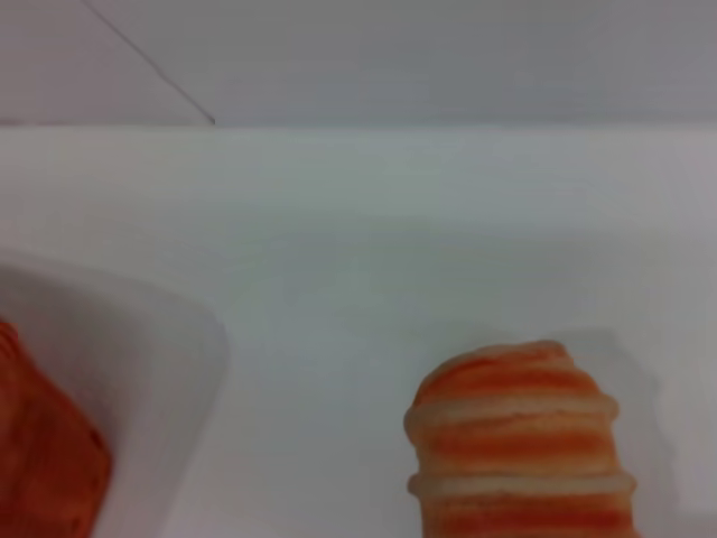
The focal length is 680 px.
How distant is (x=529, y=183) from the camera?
0.343 m

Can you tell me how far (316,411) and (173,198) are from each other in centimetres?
15.1

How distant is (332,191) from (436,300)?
0.275ft

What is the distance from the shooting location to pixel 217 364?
0.355m

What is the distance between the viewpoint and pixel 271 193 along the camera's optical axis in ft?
1.230

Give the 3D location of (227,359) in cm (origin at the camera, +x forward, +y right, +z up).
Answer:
(35.4, -7.2, -4.6)

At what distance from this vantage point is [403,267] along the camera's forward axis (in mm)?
346

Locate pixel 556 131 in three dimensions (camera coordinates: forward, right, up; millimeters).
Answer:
(345, 96, 70)

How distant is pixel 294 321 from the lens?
13.82 inches

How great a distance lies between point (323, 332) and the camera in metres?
0.346

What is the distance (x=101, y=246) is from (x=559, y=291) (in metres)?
0.255

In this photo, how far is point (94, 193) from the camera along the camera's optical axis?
0.405 m

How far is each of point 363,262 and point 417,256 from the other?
0.093 feet

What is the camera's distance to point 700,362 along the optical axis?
30.3cm

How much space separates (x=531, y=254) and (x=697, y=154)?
0.299 ft

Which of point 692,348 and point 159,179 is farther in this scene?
point 159,179

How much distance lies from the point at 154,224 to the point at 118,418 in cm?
10.8

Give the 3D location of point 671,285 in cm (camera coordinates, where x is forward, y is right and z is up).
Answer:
(31.5, 14.1, -0.7)

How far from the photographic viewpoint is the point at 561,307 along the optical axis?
32.3cm
